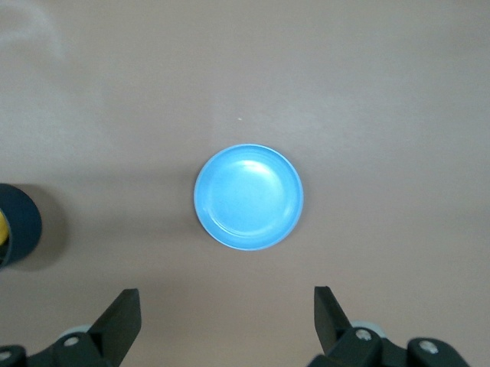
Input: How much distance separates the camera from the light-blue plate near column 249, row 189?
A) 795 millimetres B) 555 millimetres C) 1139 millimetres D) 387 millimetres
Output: B)
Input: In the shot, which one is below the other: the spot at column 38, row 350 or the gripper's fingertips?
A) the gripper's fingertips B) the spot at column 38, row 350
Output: B)
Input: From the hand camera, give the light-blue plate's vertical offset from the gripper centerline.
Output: Up: 6 millimetres.
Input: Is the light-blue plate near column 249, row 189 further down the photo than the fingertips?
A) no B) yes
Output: A)
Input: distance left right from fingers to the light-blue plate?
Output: Right: 19 millimetres.
